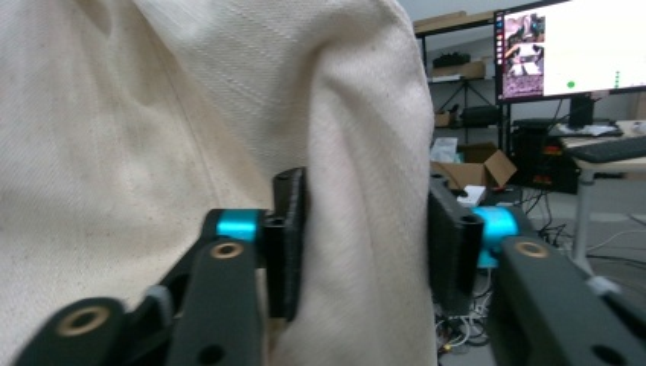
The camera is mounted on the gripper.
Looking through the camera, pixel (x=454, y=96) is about 3.00 m away.
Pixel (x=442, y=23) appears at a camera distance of 2.59 m.
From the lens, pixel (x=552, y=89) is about 1.29 m away.
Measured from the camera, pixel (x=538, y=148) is 2.32 m away.
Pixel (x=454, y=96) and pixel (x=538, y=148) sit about 0.93 m from each other.
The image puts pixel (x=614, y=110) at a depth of 2.15 m.
